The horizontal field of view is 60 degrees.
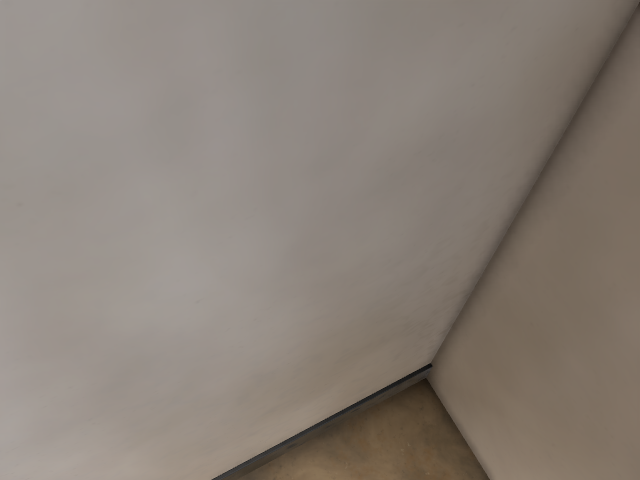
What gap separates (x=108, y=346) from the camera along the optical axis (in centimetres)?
50.9

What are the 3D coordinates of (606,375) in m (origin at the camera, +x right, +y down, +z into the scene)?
(0.373, 0.176, 0.723)

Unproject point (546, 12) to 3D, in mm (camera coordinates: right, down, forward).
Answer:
(173, -174, 424)

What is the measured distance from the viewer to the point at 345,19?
13.09 inches

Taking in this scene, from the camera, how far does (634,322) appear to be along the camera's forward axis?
0.638 metres

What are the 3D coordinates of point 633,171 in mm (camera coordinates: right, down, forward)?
(313, -68, 554)

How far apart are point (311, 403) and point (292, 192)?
27.51 inches

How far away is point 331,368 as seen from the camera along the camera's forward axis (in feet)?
3.050

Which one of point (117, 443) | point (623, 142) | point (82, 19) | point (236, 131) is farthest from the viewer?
point (117, 443)

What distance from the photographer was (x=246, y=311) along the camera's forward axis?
1.940ft

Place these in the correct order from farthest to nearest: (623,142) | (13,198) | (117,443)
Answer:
(117,443), (623,142), (13,198)

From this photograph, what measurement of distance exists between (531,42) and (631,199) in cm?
22.7

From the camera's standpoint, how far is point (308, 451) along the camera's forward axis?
1281mm

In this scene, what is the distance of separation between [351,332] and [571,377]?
322 millimetres

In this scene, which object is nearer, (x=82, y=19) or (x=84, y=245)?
(x=82, y=19)

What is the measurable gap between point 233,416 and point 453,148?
57.2 cm

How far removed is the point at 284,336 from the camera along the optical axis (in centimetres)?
70.5

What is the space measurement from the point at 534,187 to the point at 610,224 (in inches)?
4.54

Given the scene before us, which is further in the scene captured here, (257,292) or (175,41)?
(257,292)

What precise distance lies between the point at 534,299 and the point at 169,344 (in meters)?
0.522

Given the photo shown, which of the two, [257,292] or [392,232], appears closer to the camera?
[257,292]

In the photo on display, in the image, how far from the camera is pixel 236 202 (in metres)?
0.427

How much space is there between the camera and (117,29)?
10.54 inches
